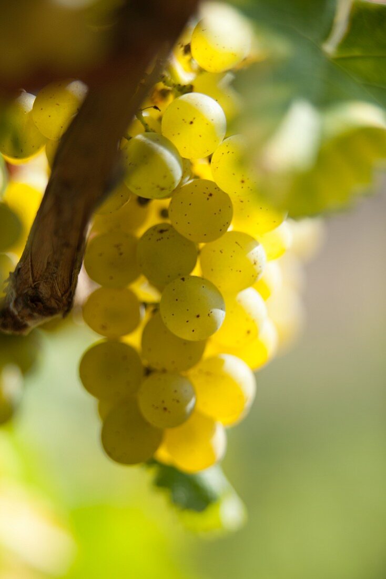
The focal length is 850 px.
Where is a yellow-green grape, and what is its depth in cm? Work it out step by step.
Position in the image: (223, 388)
Edges: (212, 356), (235, 422)
Span in the image = sqrt((235 - 212)^2 + (422 - 356)^2) = 70 px
Physical span ≈ 1.5 cm
Distance from the camera = focal length * physical span / span in the image = 850 * 1.5 / 70 = 18.2 cm
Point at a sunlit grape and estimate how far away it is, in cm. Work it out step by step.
Position in the image: (194, 125)
Edges: (180, 97), (209, 154)
Span in the image = sqrt((209 - 180)^2 + (154 - 97)^2) = 64 px
Physical span ≈ 1.2 cm
Distance from the camera = focal length * physical span / span in the image = 850 * 1.2 / 64 = 15.9 cm
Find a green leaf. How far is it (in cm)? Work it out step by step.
Position in the image: (201, 498)
Edges: (149, 464), (242, 522)
Span in the image = sqrt((242 - 149)^2 + (522 - 464)^2) = 110 px
Physical span ≈ 2.9 cm
Distance from the camera = focal length * physical span / span in the image = 850 * 2.9 / 110 = 22.4 cm
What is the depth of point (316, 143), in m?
0.129
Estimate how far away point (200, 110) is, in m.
0.156
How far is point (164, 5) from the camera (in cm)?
12.4
